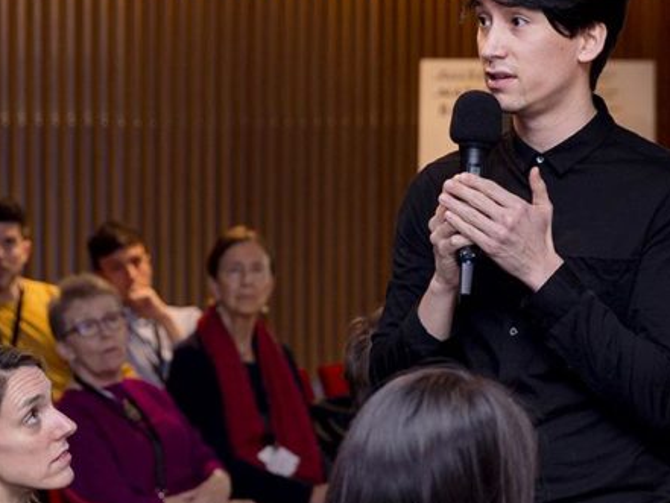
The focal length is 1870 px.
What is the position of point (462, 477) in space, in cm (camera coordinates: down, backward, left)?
(24, -195, -13)

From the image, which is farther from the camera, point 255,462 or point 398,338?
point 255,462

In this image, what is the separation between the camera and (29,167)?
9220mm

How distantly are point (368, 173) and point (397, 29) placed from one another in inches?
31.2

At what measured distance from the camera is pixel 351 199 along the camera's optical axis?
9991mm

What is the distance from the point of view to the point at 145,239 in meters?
9.48

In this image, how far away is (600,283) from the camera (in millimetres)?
2562

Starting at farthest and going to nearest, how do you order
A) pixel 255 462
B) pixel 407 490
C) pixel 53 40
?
1. pixel 53 40
2. pixel 255 462
3. pixel 407 490

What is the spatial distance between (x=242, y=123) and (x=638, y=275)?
286 inches

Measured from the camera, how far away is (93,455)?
18.5 feet

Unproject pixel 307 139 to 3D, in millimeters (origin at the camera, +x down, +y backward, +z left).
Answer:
(-587, -9872, 141)

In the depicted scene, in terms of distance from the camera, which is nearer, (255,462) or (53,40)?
(255,462)

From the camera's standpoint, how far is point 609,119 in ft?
8.76

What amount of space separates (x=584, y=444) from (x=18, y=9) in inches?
279

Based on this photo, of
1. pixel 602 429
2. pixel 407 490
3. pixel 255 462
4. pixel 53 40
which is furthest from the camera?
pixel 53 40

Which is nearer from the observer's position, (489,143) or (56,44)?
(489,143)

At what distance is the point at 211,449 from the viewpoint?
6489 mm

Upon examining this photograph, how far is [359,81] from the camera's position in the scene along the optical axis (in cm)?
998

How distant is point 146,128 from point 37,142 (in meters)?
0.58

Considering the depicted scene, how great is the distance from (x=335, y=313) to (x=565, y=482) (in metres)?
7.48

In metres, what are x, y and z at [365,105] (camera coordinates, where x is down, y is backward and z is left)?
(-0.77, -10.00, -0.16)

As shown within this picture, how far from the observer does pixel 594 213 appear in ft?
8.49

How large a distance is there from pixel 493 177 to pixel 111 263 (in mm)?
5245
